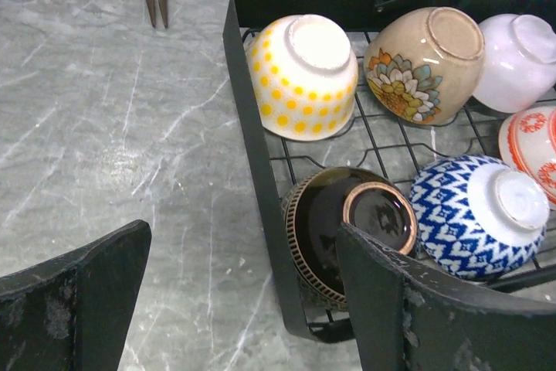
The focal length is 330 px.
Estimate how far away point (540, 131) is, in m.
0.32
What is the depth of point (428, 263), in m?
0.29
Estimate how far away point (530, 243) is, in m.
0.26
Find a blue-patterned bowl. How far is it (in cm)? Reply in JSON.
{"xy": [480, 205], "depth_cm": 25.6}
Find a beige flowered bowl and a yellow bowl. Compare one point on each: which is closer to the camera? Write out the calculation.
Beige flowered bowl: at (423, 57), depth ≈ 28.7 cm
Yellow bowl: at (303, 65), depth ≈ 25.7 cm
Depths: 25.7 < 28.7
Closer to the camera: yellow bowl
